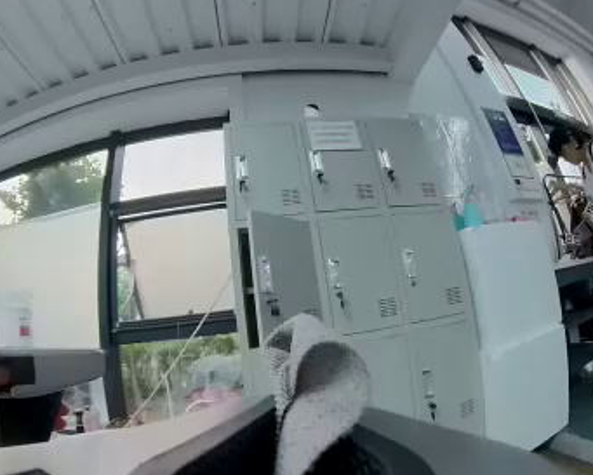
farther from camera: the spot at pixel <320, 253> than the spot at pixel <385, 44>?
No

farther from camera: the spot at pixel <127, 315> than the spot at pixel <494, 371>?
Yes

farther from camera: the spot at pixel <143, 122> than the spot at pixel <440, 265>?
Yes

